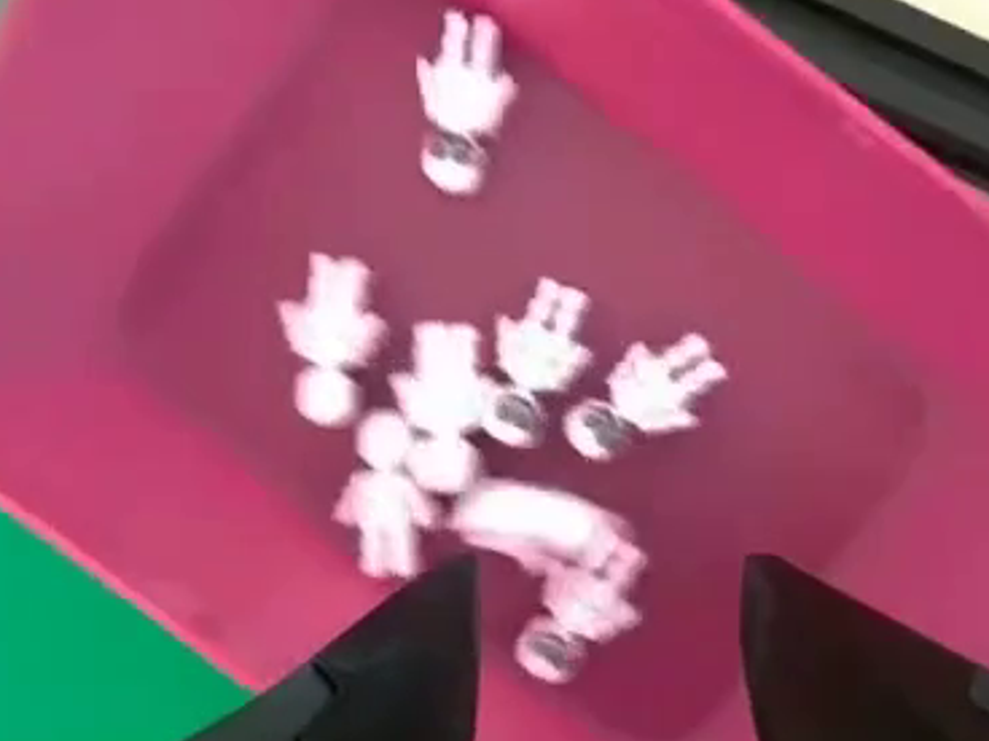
TCP to the tiny white skeleton seen at (466, 89), side/vertical/depth components?
A: left by 2.3 cm / up by 6.1 cm / forward by 9.5 cm B: right by 2.3 cm / up by 6.1 cm / forward by 9.5 cm C: right by 2.3 cm / down by 6.1 cm / forward by 9.5 cm D: left by 2.3 cm / down by 6.1 cm / forward by 9.5 cm
A: left by 2.3 cm / up by 6.1 cm / forward by 9.5 cm
What about the pink bin seen at (944, 447), within 30 cm of the jaw tips?
A: Yes B: No
A: Yes
